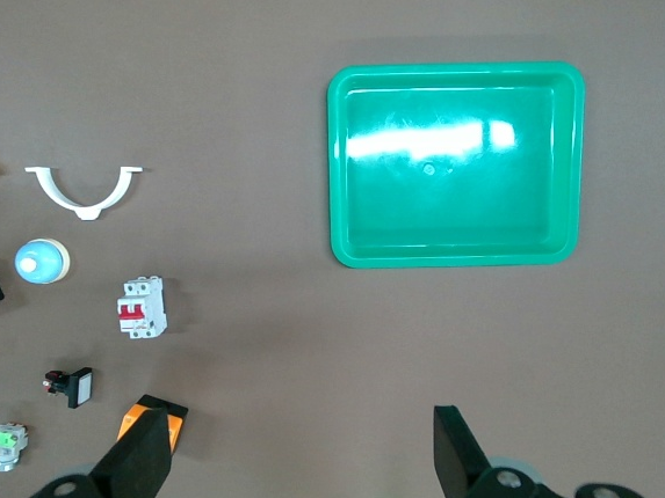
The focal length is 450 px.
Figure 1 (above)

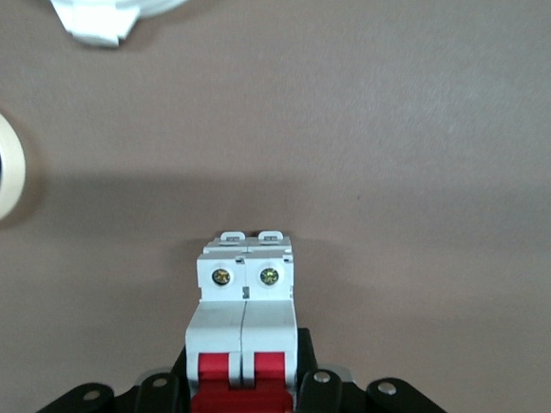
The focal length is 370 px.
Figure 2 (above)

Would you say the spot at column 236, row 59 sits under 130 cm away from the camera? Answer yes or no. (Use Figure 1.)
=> Yes.
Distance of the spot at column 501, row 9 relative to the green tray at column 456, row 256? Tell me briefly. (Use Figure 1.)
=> About 33.2 cm.
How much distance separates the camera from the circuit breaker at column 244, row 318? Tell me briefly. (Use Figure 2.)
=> Approximately 12.6 cm.
